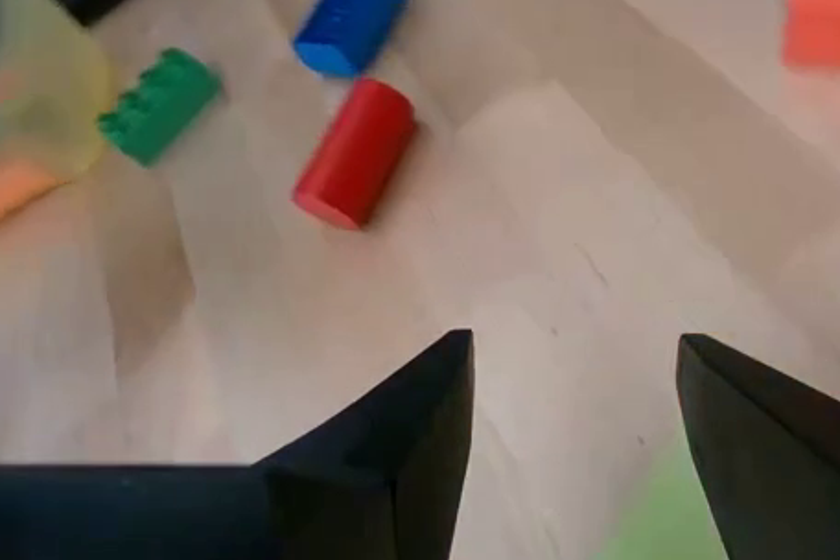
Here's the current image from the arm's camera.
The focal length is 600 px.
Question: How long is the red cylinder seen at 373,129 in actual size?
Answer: Approximately 6.2 cm.

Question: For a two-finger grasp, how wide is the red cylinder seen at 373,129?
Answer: Approximately 3.0 cm.

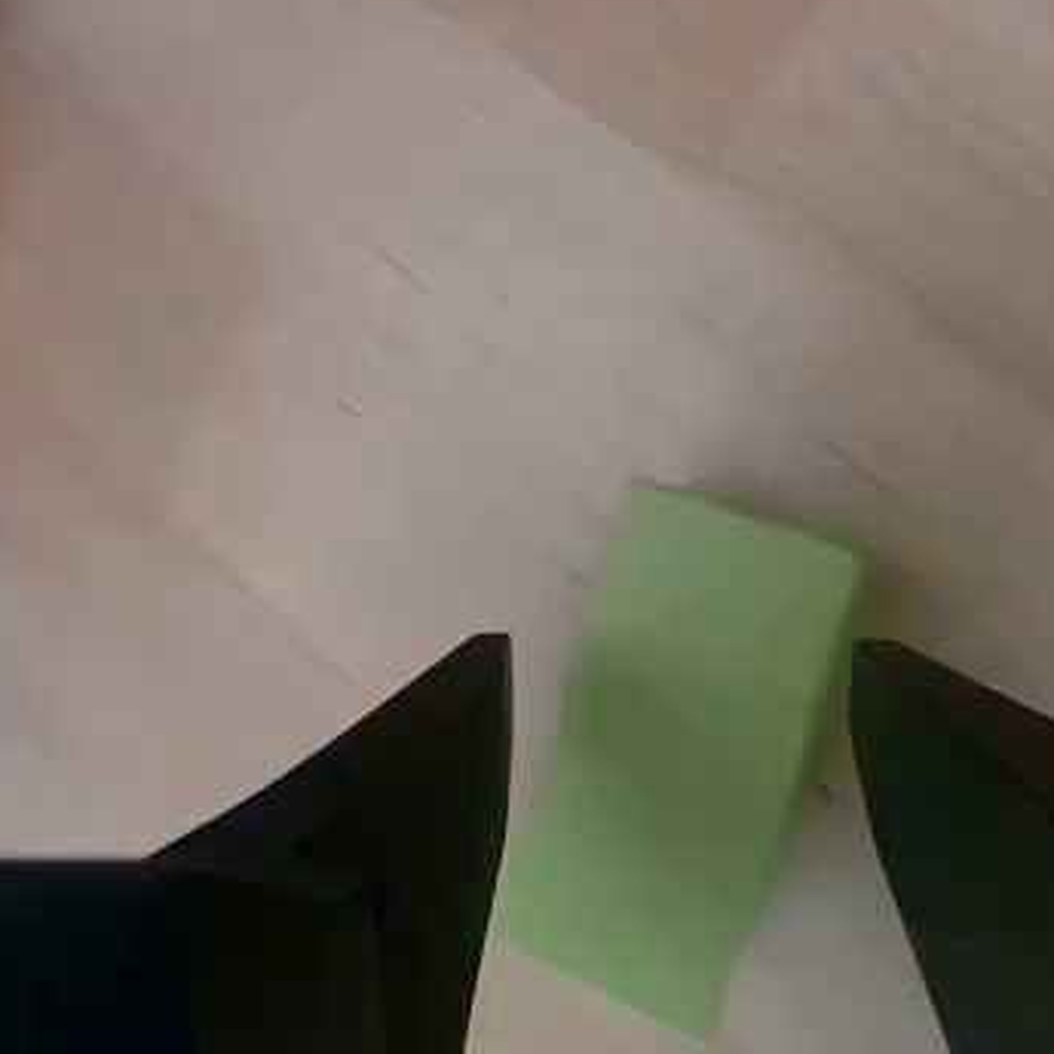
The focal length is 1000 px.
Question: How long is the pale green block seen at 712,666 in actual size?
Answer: Approximately 5.8 cm.

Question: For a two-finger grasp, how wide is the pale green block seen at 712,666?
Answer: Approximately 2.8 cm.

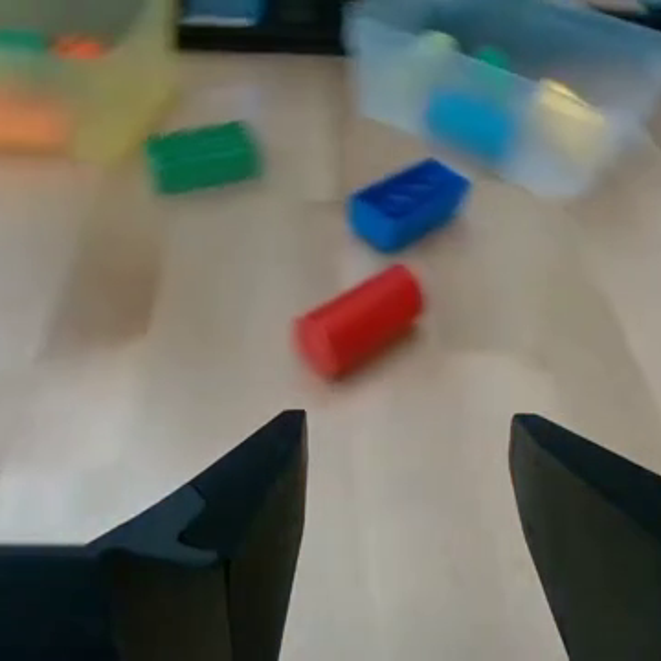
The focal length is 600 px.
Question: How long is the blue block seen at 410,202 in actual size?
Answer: Approximately 7.1 cm.

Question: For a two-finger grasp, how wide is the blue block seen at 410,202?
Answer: Approximately 3.7 cm.

